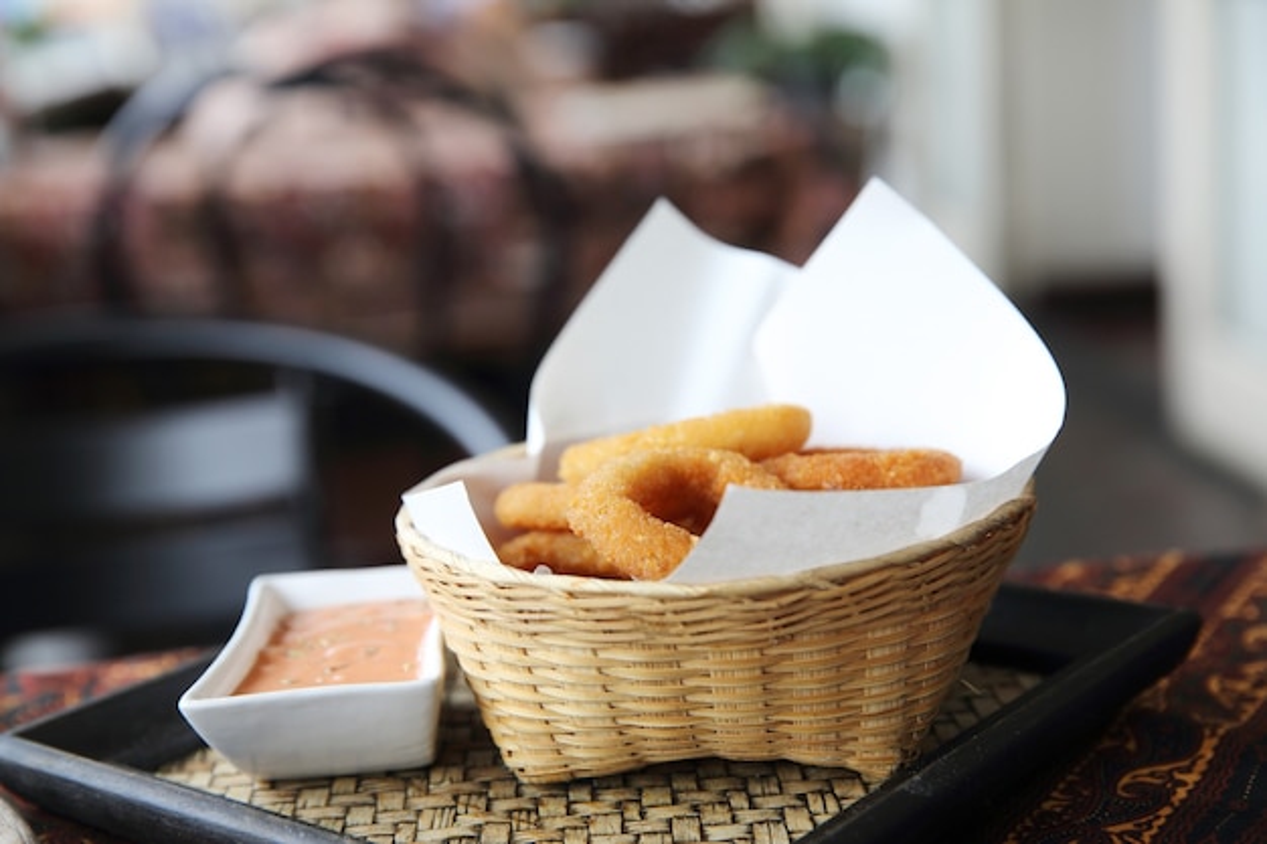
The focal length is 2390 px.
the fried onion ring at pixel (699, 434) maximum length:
78 millimeters
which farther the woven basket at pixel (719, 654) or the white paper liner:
The white paper liner
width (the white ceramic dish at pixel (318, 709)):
79 millimeters
